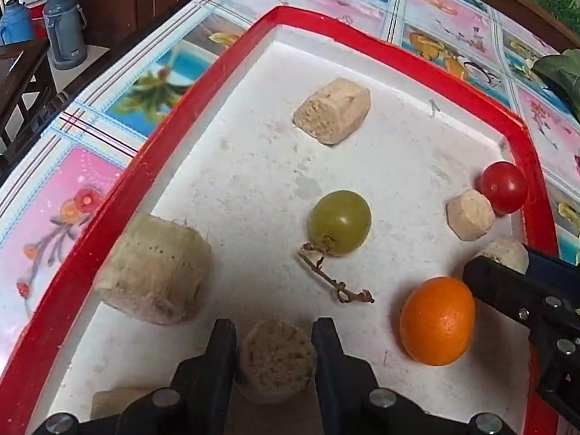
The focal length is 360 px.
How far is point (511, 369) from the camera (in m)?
0.142
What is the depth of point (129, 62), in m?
0.179
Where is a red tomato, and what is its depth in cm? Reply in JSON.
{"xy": [504, 186], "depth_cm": 17.0}
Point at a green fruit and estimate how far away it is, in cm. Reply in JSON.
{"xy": [340, 220], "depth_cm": 13.7}
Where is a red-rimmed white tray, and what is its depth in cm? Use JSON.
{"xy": [226, 165], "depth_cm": 16.6}
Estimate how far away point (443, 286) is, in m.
0.123
